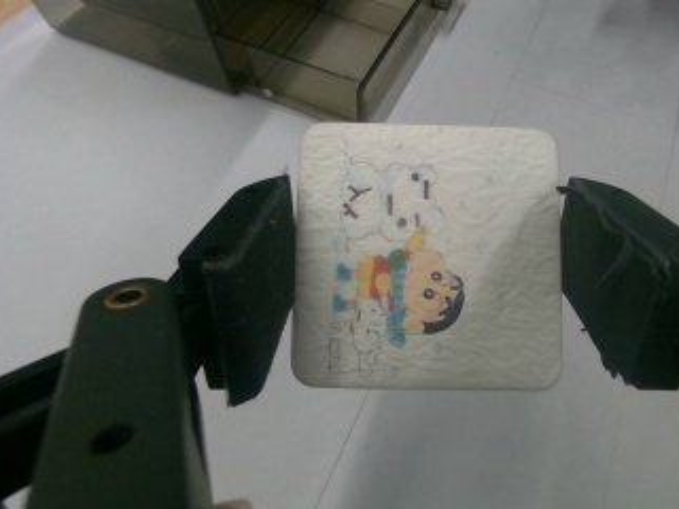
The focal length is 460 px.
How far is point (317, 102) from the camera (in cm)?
24.3
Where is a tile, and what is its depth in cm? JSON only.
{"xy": [610, 47], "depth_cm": 28.2}
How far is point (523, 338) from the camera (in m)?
0.097
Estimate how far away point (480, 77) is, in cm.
26.5
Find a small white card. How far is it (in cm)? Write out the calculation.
Location: (429, 302)
Edges: (298, 255), (559, 257)
Size in pixels = sqrt((559 - 298)**2 + (257 - 255)**2) = 261 px
Real size ~ 5.6 cm
Distance from the camera = focal length * real size / size in pixels = 460 * 5.6 / 261 = 9.9 cm
